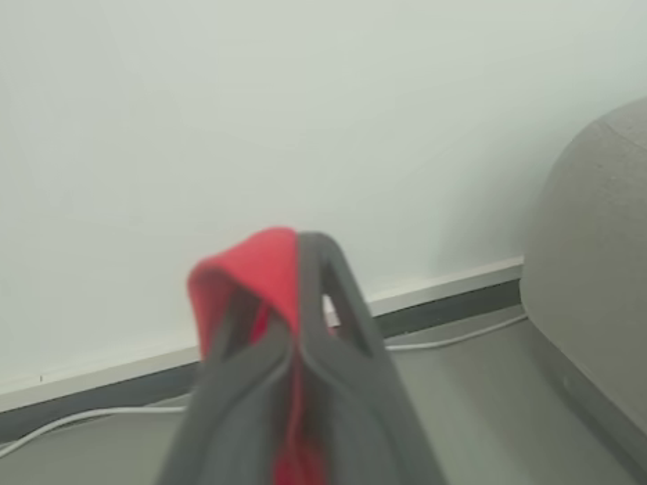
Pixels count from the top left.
closer to viewer pixel <60, 51> vs pixel <123, 370> ... pixel <60, 51>
pixel <85, 230> depth (from camera) ... 0.636 meters
pixel <420, 182> distance from lens ... 0.751 meters
pixel <265, 15> depth estimate ... 0.573 meters
